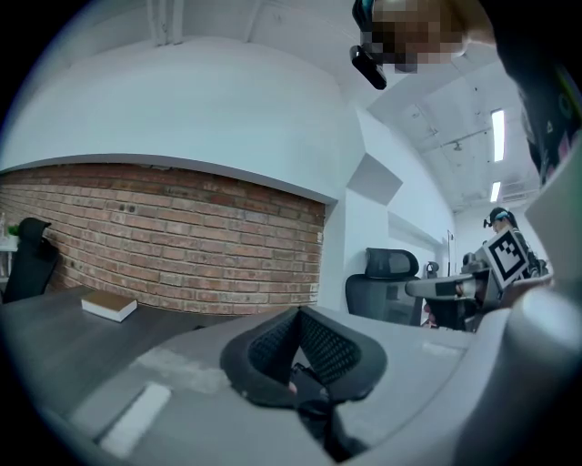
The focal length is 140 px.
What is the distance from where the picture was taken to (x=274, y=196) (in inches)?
28.10

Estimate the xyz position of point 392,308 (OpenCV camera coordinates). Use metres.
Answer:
(0.529, 0.395, 0.586)

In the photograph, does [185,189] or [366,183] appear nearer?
[185,189]

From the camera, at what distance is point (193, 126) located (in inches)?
17.11

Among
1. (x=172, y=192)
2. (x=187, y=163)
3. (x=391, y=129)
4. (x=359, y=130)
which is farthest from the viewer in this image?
(x=391, y=129)

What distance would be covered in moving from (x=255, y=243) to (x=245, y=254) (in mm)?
71

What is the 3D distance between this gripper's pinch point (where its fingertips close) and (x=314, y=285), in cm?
70.8

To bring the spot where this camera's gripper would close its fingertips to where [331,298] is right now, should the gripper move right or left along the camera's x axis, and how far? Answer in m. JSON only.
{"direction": "right", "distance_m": 0.191}

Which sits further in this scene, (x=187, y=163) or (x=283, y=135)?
(x=283, y=135)

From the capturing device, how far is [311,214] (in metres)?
0.799

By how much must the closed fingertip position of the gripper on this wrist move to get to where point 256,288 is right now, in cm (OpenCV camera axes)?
(-18.6, 21.2, 52.5)

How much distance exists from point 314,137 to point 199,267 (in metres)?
0.905

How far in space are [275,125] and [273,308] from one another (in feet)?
3.131

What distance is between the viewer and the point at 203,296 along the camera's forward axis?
0.529m

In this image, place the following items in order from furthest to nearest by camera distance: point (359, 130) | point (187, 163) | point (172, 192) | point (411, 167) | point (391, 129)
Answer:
point (411, 167) → point (391, 129) → point (359, 130) → point (172, 192) → point (187, 163)

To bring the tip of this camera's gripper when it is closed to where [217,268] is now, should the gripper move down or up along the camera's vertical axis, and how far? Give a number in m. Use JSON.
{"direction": "down", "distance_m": 0.098}

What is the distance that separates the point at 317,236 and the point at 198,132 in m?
0.806

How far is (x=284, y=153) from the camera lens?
0.608 meters

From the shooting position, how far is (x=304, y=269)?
749mm

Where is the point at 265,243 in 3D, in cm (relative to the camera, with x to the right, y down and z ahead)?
(-14.0, 4.3, 67.5)

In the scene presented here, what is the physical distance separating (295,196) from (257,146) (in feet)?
1.073

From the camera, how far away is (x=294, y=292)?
2.334ft

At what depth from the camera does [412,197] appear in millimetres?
1064

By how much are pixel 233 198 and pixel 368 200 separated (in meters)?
0.756

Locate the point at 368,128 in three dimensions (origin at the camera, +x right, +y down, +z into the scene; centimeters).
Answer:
(43.7, -61.6, 61.8)

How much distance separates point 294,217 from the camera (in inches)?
29.58
